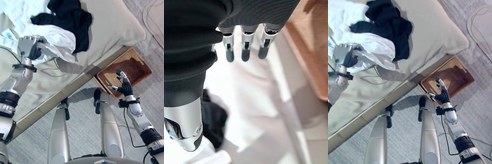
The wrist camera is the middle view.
I'm wondering how far the spot at (316, 125) is from the spot at (187, 106). Measure in centimeters. Return JSON.

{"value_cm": 34.6}

I'm wondering how far the spot at (245, 33) is from the spot at (264, 124). Measure in centimeters. Return JSON.

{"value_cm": 23.7}

I'm wondering how far the spot at (272, 141) is from the spot at (233, 90). Measure in centimeters. Return JSON.

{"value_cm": 17.5}

Distance of the spot at (233, 90) from the lens in centimeters? Return JSON.

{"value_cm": 34.4}

what depth is the spot at (272, 141) at
Measure in centimeters. Return JSON.

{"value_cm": 27.9}

Give me the range from the camera to the spot at (264, 124). Measure in centimeters. Return JSON.

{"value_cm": 29.2}

delta depth the spot at (316, 125) vs the spot at (245, 33) in centimeters? Return JSON.

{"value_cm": 18.0}

